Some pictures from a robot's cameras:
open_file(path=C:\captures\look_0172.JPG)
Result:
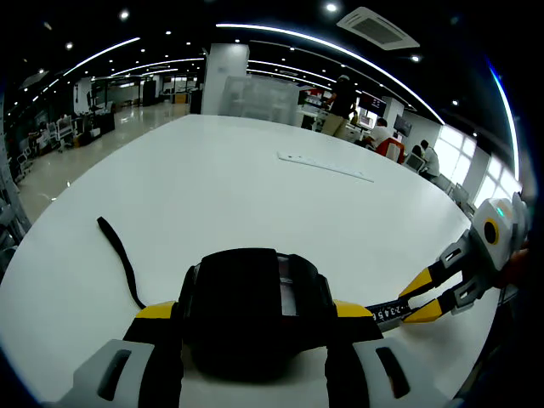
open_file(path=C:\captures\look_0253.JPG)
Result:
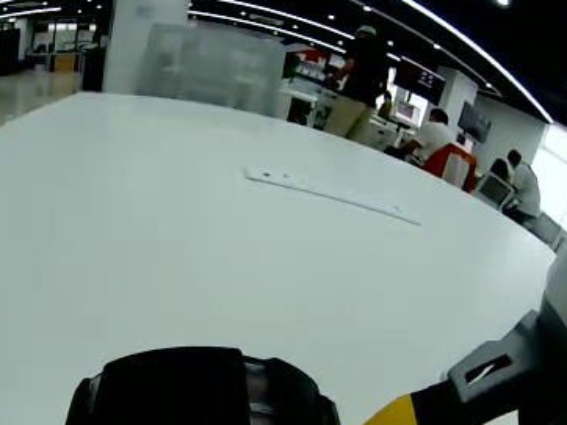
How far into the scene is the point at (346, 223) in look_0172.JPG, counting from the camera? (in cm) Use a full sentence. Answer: Relative to the camera, the point at (346, 223) in look_0172.JPG sits at a depth of 26.7 centimetres.
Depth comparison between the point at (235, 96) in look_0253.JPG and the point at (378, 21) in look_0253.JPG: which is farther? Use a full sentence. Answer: Of the point at (235, 96) in look_0253.JPG and the point at (378, 21) in look_0253.JPG, the camera is farther from the point at (378, 21) in look_0253.JPG.
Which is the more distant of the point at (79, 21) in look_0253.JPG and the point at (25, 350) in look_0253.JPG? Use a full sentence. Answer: Given the point at (79, 21) in look_0253.JPG and the point at (25, 350) in look_0253.JPG, the farther one from the lens is the point at (79, 21) in look_0253.JPG.
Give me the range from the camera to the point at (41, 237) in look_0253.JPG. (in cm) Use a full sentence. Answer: The point at (41, 237) in look_0253.JPG lies at roughly 21.7 centimetres from the camera.
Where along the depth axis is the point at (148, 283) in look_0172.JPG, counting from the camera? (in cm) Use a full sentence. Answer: The range from the camera to the point at (148, 283) in look_0172.JPG is 14.3 centimetres.
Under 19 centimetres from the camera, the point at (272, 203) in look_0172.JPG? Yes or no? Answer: no
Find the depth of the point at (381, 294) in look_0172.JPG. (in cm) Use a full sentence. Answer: Seen from the camera, the point at (381, 294) in look_0172.JPG lies at a depth of 17.0 centimetres.
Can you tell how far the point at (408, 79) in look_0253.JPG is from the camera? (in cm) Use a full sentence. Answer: The range from the camera to the point at (408, 79) in look_0253.JPG is 533.1 centimetres.
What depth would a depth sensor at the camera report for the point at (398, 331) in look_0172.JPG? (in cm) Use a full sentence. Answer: The picture puts the point at (398, 331) in look_0172.JPG at a depth of 12.4 centimetres.
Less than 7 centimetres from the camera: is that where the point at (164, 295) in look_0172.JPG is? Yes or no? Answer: no
